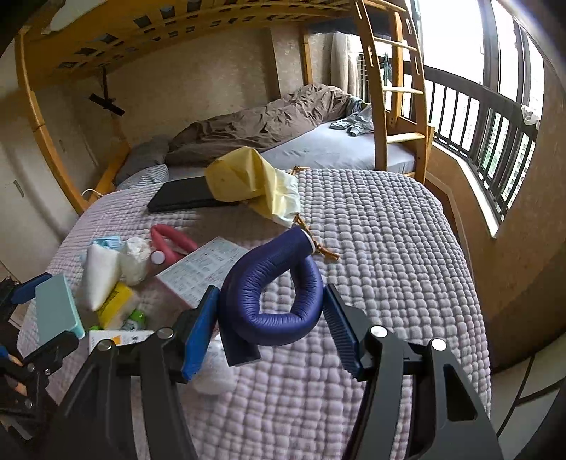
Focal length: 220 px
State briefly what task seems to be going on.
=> Picking up a purple looped object
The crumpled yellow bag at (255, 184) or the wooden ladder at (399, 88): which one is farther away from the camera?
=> The wooden ladder
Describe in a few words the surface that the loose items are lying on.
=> A grey, textured quilted cover
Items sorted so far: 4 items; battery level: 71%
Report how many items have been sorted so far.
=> 4 items
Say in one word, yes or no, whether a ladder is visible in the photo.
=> Yes
